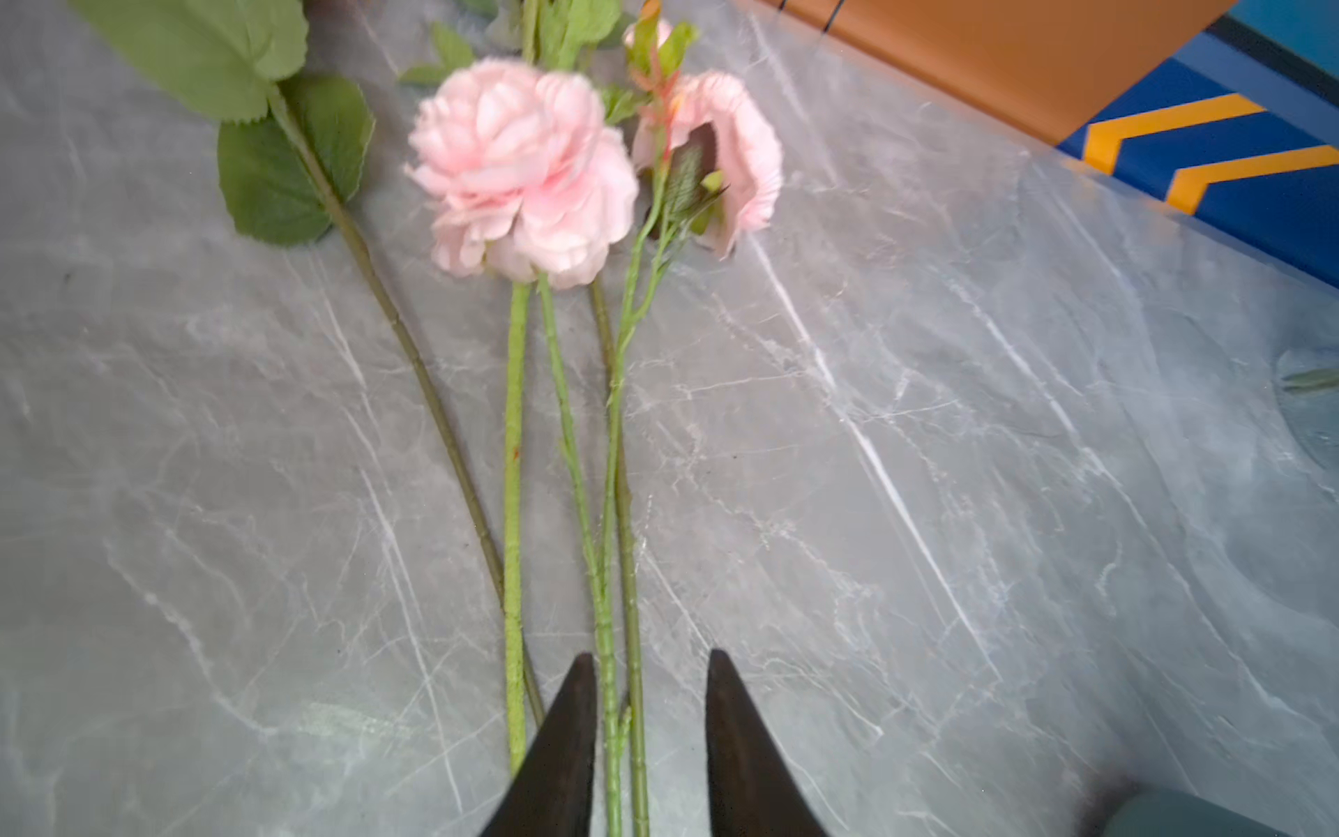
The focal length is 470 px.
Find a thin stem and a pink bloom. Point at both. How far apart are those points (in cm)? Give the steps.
Thin stem: pixel (286, 117), depth ≈ 18.6 cm
Pink bloom: pixel (527, 178), depth ≈ 14.4 cm
Gap in the image plane ≈ 11.5 cm
Depth gap = 18.6 − 14.4 = 4.2 cm
Distance = √(gap in the image plane² + depth gap²) = √(11.5² + 4.2²) = 12.2 cm
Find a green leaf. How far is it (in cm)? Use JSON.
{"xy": [276, 210], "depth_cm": 19.4}
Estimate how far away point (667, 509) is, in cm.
20.6
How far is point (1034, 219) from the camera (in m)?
0.31
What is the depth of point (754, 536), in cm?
21.1
